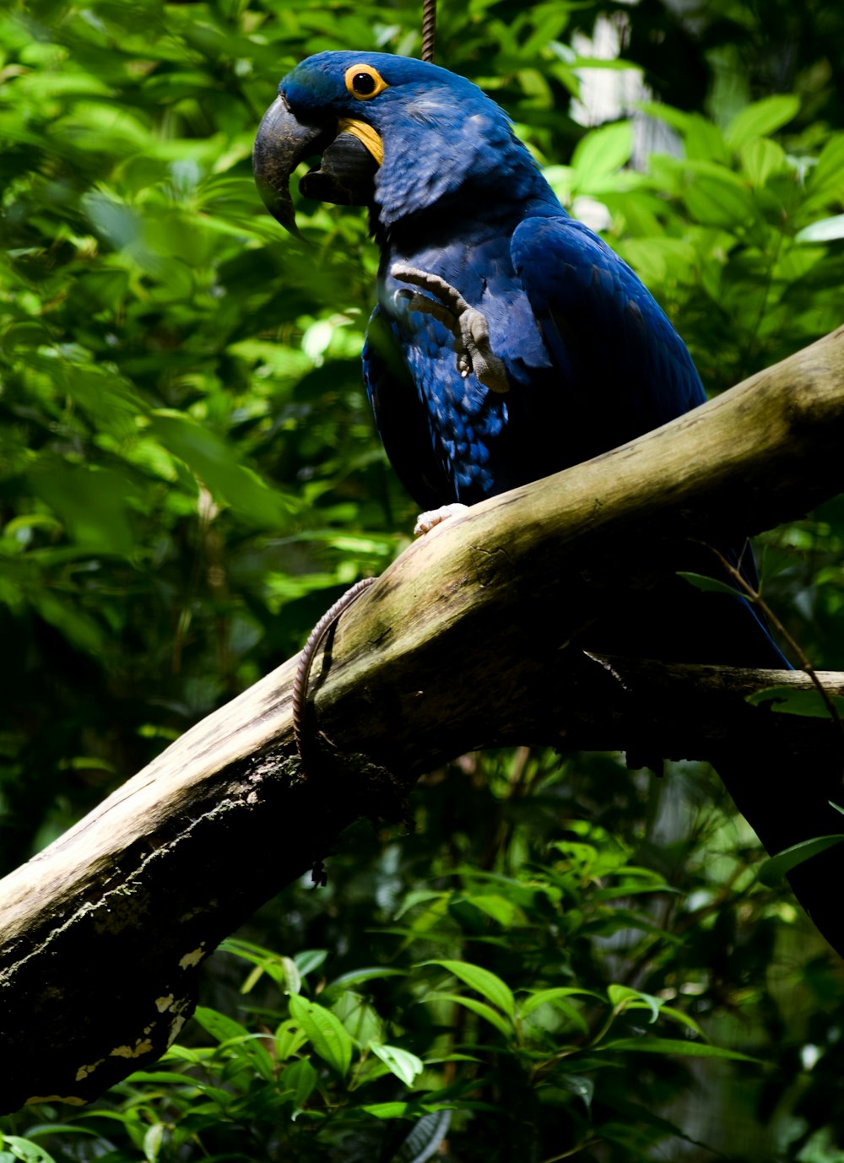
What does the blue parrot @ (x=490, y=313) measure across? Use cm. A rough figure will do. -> 16
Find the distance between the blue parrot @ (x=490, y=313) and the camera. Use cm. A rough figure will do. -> 89
